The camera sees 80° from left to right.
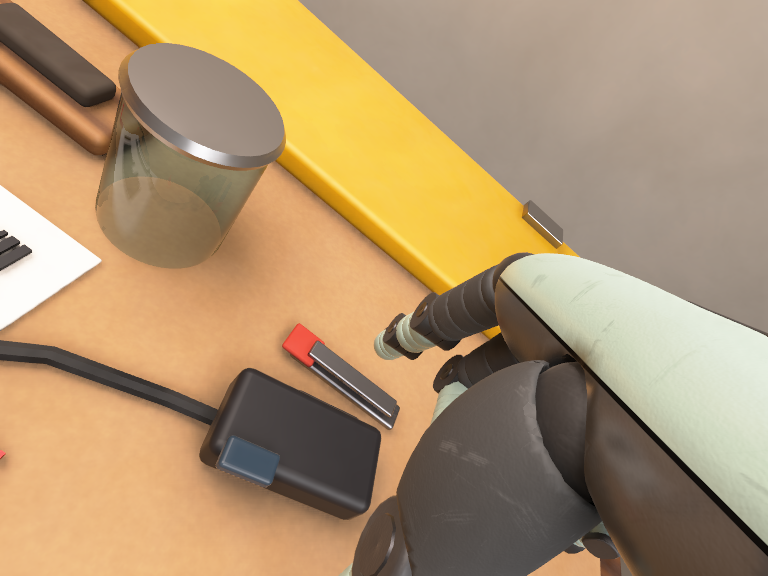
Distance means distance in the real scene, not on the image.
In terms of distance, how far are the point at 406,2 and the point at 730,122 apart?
698mm

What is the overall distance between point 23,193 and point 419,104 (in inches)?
35.67

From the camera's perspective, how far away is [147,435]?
291 millimetres

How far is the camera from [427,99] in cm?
107.3

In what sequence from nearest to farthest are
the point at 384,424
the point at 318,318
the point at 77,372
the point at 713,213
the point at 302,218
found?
the point at 77,372 < the point at 384,424 < the point at 318,318 < the point at 302,218 < the point at 713,213

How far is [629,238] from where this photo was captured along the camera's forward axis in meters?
1.111

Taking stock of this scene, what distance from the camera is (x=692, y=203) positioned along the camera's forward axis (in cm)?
102.1

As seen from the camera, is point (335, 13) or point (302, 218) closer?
point (302, 218)

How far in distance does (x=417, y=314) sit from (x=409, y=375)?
0.295m

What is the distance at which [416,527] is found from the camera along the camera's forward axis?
8.2cm

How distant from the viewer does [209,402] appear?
12.79 inches

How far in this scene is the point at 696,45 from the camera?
2.825 ft

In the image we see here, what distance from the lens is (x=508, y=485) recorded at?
2.81 inches

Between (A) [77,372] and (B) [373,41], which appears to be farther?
(B) [373,41]

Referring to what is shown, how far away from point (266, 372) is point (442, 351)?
20.7 centimetres

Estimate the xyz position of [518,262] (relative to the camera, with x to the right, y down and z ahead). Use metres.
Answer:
(0.034, -0.006, 0.116)

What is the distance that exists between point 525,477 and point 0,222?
0.371m

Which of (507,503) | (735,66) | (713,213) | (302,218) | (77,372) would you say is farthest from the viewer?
(713,213)

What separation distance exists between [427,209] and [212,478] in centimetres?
39.7

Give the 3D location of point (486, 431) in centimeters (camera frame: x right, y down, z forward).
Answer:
(1.7, 2.3, 7.5)

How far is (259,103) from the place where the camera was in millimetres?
327

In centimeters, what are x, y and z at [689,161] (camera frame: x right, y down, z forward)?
(64.6, -26.8, 97.6)
